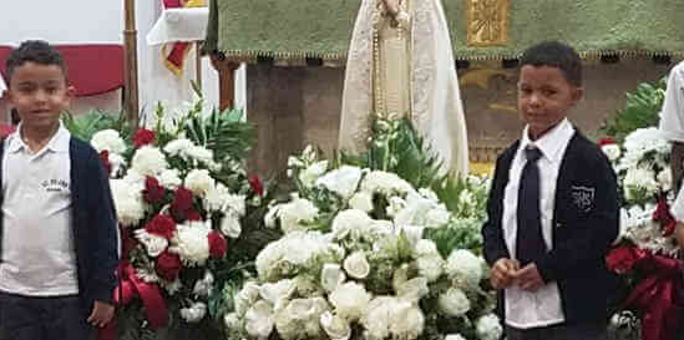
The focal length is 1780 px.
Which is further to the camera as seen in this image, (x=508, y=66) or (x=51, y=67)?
(x=508, y=66)

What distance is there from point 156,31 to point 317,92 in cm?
81

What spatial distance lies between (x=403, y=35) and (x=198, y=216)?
1.15 m

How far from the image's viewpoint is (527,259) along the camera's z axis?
4.32m

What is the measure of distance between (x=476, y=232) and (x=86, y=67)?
5145 mm

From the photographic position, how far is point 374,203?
5.10m

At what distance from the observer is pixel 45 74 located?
4.68 metres

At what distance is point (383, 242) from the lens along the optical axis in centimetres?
479

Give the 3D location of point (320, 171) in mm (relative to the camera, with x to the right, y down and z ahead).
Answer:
(-62, 4, 5273)

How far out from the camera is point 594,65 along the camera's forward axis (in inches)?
256

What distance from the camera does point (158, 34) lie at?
7.12 metres

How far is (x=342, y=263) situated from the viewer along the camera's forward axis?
4.81 metres

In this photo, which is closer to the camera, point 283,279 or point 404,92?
point 283,279

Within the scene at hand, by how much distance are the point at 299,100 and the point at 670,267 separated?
91.1 inches

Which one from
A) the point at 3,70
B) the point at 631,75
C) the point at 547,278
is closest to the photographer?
the point at 547,278

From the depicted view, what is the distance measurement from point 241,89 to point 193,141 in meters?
4.97

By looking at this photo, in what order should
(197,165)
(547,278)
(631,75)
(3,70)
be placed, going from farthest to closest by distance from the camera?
(3,70) → (631,75) → (197,165) → (547,278)

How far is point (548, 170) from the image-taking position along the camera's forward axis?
4.33 metres

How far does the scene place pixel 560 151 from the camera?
4.32 m

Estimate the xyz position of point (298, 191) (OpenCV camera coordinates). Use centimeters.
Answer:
(-13, 7, 546)

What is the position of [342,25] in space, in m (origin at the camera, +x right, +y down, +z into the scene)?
(0.00, -0.52, 6.42)

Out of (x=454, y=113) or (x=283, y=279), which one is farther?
(x=454, y=113)
